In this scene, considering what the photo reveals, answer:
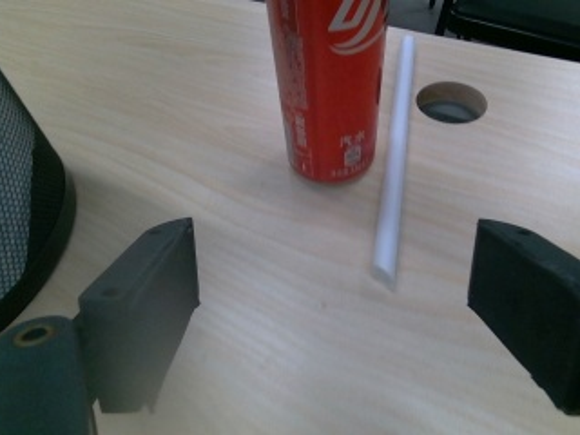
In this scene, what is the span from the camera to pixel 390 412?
16.9cm

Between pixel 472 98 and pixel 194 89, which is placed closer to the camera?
pixel 472 98

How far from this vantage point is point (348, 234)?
8.88 inches

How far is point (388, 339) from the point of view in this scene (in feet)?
0.614

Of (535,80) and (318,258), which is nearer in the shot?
(318,258)

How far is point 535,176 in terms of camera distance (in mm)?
237

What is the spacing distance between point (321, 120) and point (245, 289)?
99mm

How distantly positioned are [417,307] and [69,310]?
0.184 metres

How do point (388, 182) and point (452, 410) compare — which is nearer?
point (452, 410)

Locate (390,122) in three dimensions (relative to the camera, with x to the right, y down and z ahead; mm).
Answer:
(71, -67, 277)

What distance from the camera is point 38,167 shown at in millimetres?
233

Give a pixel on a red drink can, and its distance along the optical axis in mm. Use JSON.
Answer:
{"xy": [330, 82], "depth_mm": 194}

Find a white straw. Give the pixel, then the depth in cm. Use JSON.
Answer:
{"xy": [392, 171], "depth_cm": 24.5}

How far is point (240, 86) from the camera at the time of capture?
323 mm

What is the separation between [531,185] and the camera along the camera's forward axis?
233mm

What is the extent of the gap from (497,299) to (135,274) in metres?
0.078

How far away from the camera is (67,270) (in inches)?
9.09

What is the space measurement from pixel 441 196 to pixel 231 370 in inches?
6.06

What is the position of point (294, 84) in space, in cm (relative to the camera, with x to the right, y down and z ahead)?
(0.2, -6.8, 20.0)
